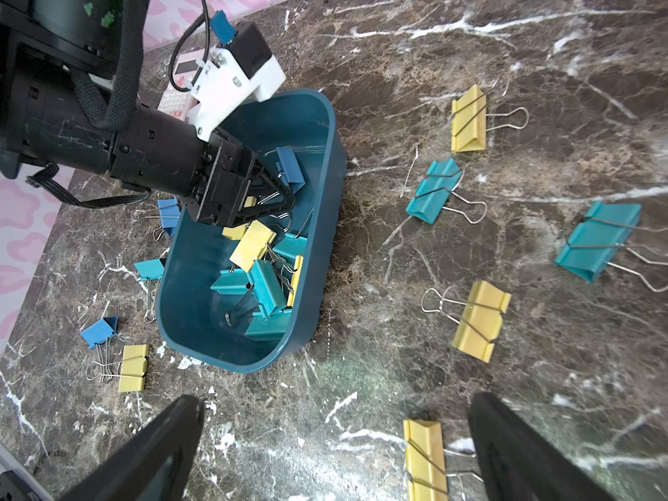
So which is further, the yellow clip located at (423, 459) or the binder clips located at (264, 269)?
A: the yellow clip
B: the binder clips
B: the binder clips
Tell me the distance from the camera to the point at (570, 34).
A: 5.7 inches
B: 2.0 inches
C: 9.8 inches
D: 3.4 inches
C: 9.8 inches
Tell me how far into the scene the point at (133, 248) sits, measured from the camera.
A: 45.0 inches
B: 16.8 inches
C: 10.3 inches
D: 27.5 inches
B: 16.8 inches
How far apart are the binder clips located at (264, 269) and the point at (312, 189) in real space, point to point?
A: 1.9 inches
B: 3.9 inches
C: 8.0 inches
B: 3.9 inches
